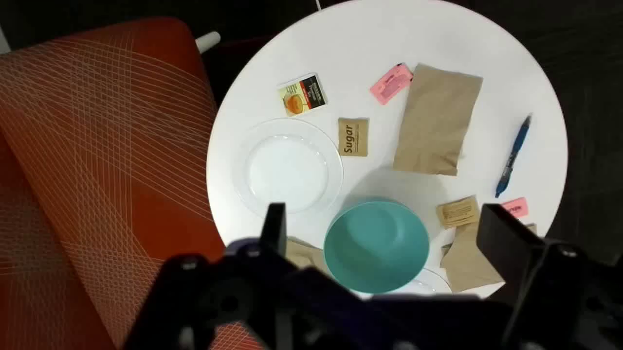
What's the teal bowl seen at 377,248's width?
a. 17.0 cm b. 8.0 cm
a. 17.0 cm

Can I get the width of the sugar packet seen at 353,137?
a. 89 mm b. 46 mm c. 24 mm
b. 46 mm

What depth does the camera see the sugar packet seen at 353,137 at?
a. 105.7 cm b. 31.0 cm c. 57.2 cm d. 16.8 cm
c. 57.2 cm

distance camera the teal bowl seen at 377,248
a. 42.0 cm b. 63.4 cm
b. 63.4 cm

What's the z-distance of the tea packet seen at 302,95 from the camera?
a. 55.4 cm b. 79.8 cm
a. 55.4 cm

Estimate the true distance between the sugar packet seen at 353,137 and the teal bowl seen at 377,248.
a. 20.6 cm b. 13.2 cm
a. 20.6 cm

